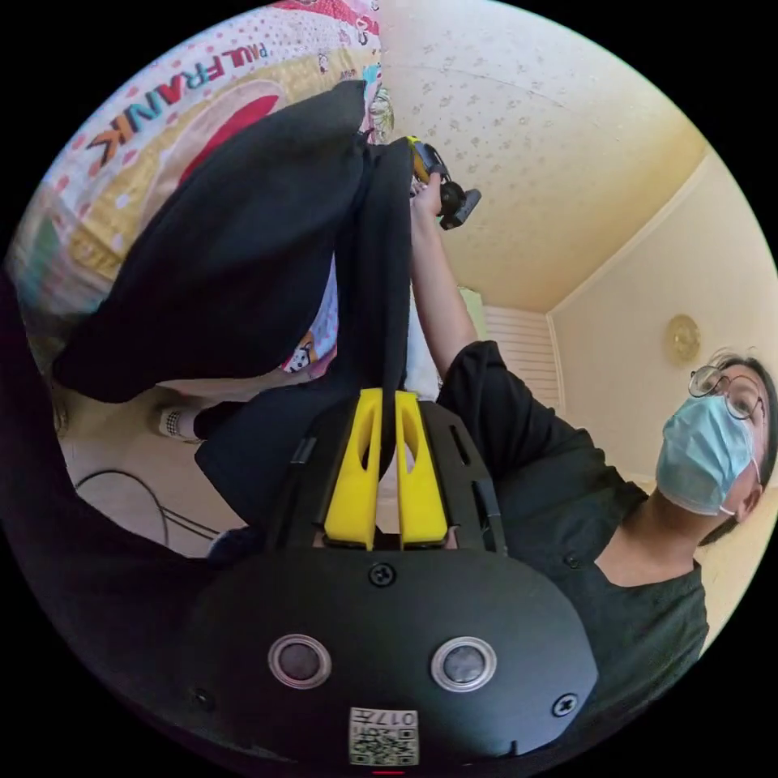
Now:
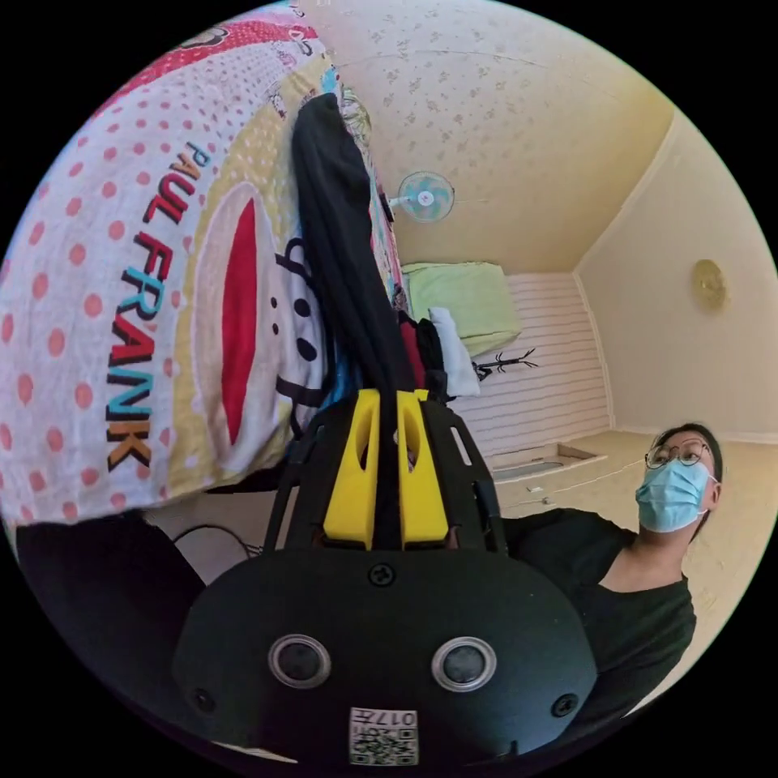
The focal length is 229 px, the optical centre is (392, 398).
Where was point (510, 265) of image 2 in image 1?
[490, 296]
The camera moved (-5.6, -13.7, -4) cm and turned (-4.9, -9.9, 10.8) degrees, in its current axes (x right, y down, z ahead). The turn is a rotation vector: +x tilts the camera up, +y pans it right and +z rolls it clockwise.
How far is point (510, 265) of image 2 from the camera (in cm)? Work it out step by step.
In image 1: (490, 296)
Lens distortion: too large to triangulate
Depth by eye: about 218.7 cm
